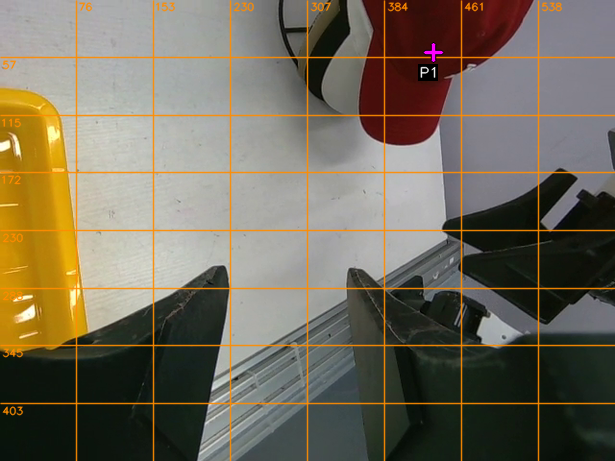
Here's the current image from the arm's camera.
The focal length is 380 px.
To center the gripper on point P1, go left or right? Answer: Right
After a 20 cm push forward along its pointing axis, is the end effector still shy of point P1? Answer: Yes
